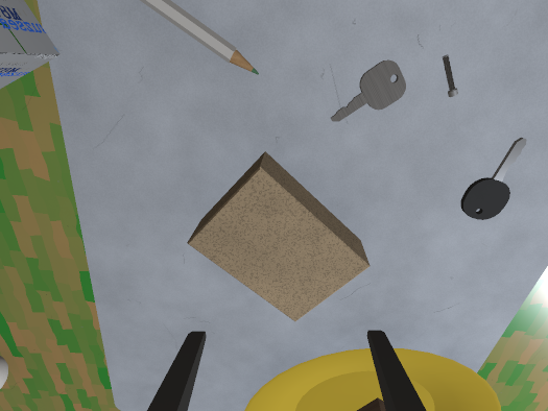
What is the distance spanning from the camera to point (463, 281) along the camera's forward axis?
0.210 metres

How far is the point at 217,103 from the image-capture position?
0.567 feet

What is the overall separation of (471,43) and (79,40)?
0.197 meters

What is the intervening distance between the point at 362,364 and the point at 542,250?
0.155 metres

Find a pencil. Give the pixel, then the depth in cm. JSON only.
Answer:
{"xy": [179, 17], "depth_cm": 15.1}

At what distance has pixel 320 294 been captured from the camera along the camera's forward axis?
0.603 ft

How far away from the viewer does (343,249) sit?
16.9 centimetres

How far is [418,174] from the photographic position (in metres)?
0.180

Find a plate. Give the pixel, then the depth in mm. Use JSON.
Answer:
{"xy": [349, 384], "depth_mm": 258}

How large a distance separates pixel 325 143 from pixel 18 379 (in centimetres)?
34.6

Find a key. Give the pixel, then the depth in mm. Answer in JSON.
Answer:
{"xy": [376, 89], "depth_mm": 160}

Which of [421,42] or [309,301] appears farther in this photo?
[309,301]

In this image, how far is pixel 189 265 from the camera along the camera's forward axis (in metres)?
0.220

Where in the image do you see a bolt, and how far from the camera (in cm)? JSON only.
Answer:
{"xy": [449, 77], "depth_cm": 15.5}

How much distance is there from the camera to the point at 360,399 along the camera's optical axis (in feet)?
0.870

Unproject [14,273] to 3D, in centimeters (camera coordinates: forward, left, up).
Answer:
(23.3, 18.9, -5.1)

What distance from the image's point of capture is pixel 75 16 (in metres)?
0.161

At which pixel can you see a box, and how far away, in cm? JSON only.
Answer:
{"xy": [280, 240], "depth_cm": 17.0}

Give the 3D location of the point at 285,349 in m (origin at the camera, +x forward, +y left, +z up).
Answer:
(0.250, -0.010, -0.122)

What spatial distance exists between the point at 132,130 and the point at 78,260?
10.9 cm
